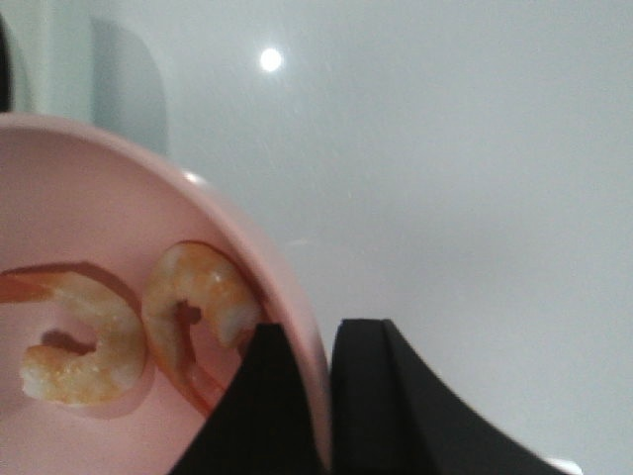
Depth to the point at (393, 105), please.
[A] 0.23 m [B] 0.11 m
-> [A]
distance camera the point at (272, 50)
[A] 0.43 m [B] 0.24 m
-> [B]
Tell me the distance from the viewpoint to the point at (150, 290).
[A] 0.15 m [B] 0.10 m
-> [A]
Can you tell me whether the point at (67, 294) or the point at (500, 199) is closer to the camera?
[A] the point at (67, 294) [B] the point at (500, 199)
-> [A]
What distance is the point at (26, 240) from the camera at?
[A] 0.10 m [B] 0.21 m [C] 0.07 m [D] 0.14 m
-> [D]
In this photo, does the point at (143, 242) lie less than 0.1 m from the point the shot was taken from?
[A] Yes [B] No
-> [B]
